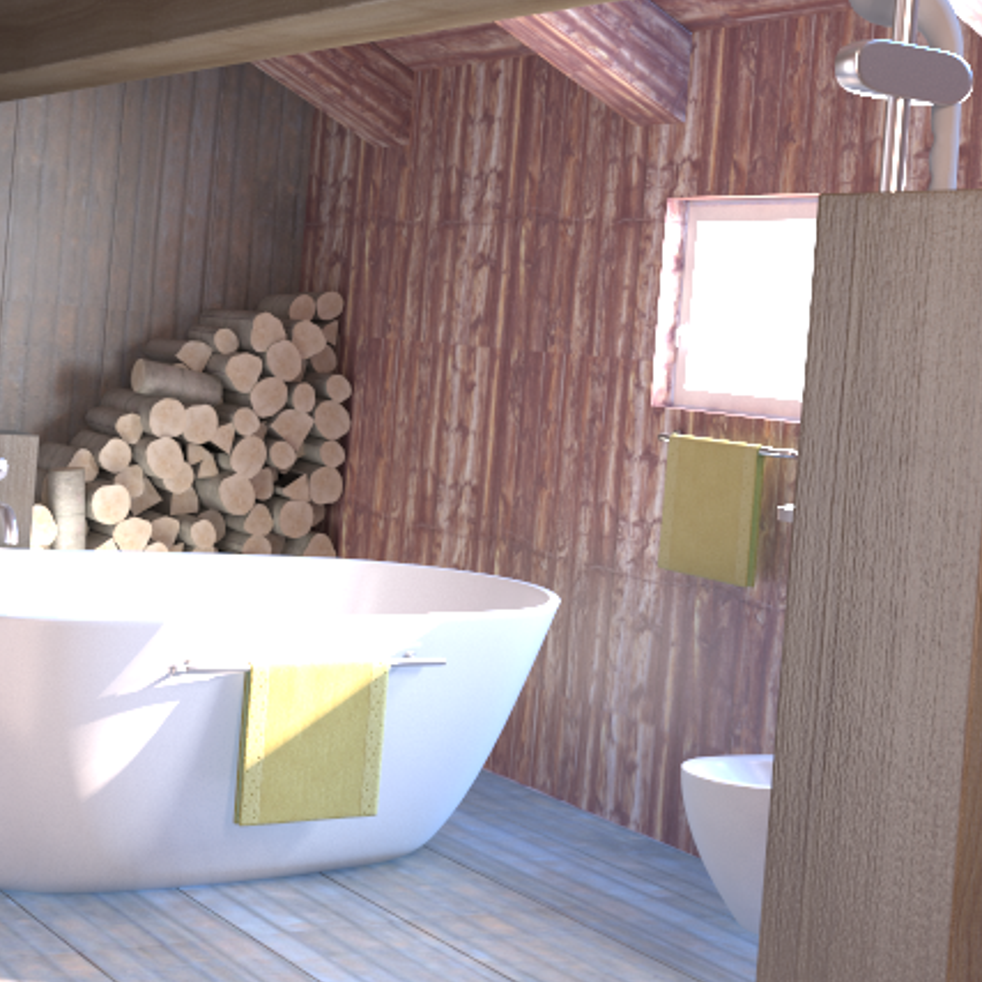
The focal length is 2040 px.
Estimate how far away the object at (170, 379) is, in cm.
695.3
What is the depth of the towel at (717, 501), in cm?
530.5
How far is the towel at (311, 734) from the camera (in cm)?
458.4
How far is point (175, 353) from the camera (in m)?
7.103
